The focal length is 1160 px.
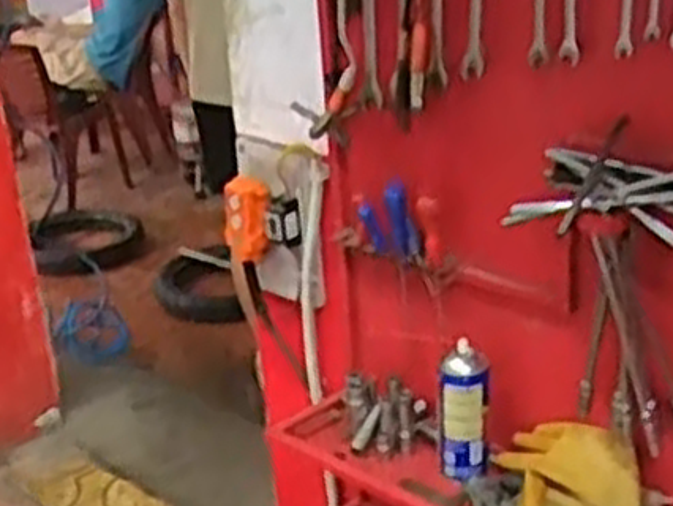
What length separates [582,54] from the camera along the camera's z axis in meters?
1.197

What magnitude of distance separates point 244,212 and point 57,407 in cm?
144.7

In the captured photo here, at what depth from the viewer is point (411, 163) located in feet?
4.557

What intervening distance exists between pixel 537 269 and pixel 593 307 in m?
0.083

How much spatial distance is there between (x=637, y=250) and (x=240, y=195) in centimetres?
64.1

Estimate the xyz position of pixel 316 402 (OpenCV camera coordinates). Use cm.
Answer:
(-2.8, 21.2, 164.5)

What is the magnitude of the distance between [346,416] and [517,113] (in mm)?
520

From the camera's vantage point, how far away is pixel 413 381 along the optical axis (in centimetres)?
152.9

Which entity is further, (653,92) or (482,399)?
(482,399)

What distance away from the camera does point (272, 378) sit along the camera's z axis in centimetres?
178.2

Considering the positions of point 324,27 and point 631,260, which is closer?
point 631,260

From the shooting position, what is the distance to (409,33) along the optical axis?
1.335 meters

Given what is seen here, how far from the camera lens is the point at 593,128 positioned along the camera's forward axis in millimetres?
1230

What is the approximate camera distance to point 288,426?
164.4cm

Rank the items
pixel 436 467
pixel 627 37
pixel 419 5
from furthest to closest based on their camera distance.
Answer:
1. pixel 436 467
2. pixel 419 5
3. pixel 627 37

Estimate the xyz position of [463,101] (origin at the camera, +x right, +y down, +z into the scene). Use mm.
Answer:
(142, -168, 1309)

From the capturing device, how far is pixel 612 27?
1.159m

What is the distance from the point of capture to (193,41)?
9.193 feet

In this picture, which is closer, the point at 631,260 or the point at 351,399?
the point at 631,260

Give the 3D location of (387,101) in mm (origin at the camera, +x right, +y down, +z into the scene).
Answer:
(61, -176, 1380)

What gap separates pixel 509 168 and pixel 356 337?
15.67 inches

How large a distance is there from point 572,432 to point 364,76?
1.602ft

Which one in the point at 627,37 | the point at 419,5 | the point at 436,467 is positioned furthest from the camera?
the point at 436,467
